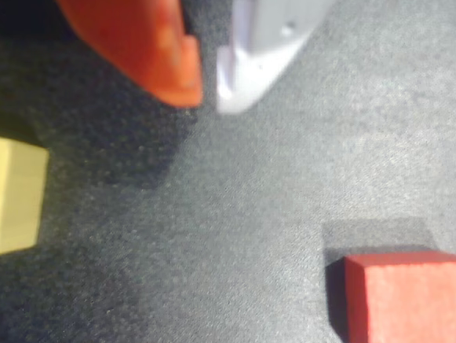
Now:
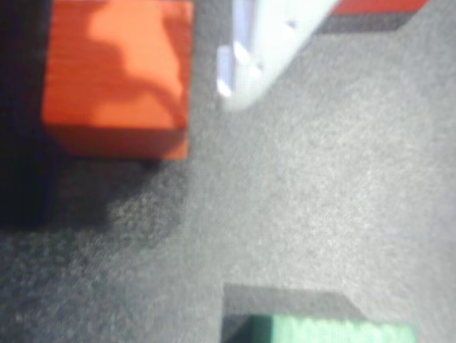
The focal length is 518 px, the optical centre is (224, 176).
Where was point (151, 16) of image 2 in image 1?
out of view
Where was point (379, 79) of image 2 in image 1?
out of view
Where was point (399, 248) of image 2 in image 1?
out of view
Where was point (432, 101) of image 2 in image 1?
out of view
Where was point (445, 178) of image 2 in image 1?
out of view
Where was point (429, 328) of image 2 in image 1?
out of view
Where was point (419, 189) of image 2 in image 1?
out of view
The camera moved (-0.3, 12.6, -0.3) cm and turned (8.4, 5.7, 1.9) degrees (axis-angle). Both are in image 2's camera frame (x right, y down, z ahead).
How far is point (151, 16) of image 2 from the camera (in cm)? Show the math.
Match in image 1: out of view, so can't triangulate
Depth ≈ 11.5 cm
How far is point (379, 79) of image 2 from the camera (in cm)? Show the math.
Match in image 1: out of view, so can't triangulate
Depth ≈ 15.0 cm
